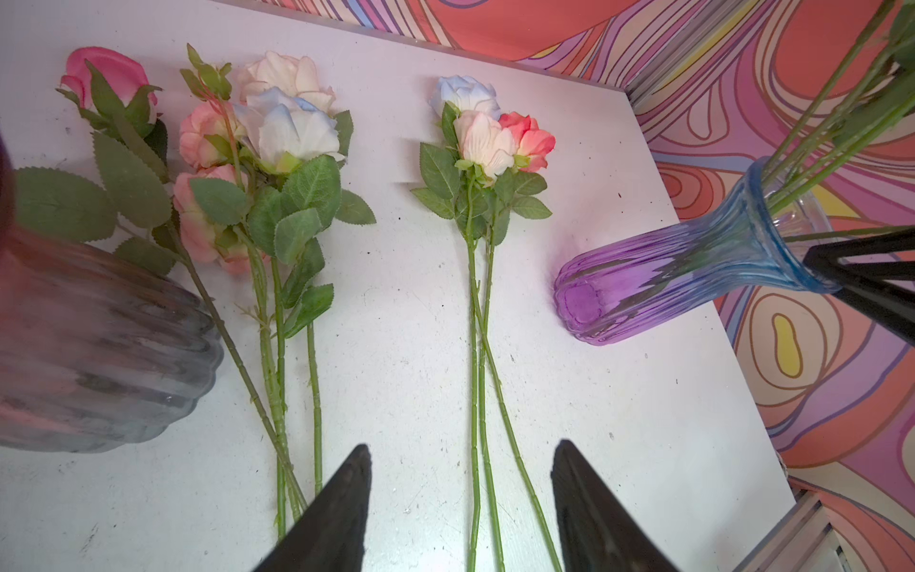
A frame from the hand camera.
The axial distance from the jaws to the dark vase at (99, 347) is 4.7 centimeters.
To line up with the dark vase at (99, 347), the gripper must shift left.
